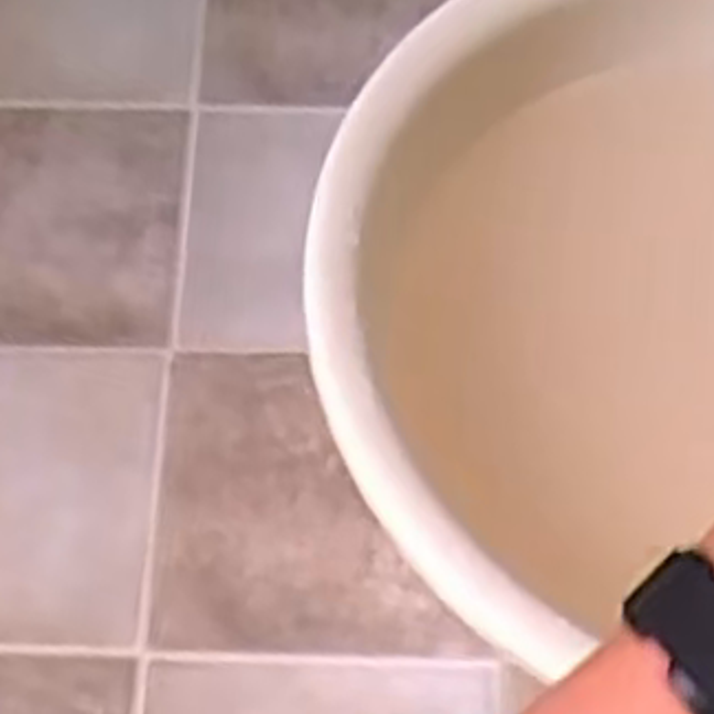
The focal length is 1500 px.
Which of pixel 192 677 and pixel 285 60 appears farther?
pixel 285 60

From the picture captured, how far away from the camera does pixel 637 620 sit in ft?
1.219

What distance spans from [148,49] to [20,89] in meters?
0.073

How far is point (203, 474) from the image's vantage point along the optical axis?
2.229ft

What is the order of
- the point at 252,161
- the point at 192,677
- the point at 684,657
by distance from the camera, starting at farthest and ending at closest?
the point at 252,161, the point at 192,677, the point at 684,657

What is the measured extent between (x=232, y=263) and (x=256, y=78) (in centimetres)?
13.2

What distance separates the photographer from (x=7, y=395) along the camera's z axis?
2.278 ft

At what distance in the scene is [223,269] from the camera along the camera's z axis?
2.381 ft

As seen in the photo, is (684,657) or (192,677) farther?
(192,677)

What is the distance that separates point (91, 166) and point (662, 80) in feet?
0.946

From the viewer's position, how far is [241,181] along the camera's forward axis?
0.751 m

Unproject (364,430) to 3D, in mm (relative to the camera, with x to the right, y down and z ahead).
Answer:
(3, 26, 536)

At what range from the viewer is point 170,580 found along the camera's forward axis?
2.127 ft

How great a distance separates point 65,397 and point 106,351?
0.099 ft

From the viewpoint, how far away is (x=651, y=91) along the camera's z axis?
721 mm

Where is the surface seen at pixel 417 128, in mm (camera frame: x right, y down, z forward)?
(28, -107, 704)

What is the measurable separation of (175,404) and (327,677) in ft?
0.495

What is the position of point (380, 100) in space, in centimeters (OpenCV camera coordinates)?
(1.0, -10.7, 62.2)

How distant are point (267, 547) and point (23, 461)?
0.120 metres

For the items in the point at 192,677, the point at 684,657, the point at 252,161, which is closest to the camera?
the point at 684,657

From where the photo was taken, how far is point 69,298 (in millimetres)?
724

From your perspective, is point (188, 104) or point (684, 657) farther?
point (188, 104)

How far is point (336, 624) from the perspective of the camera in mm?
642
